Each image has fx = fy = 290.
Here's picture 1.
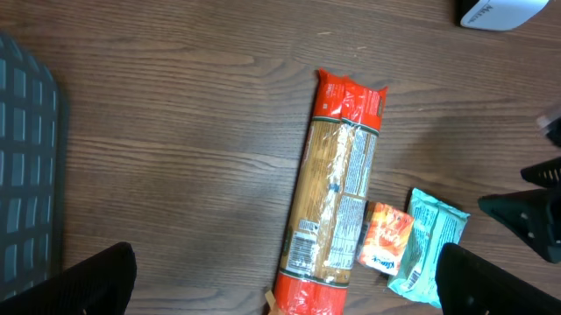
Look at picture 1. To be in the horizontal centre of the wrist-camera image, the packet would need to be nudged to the left.
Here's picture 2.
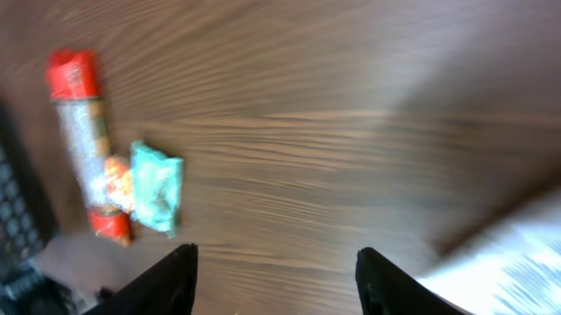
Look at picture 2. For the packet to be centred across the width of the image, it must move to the right.
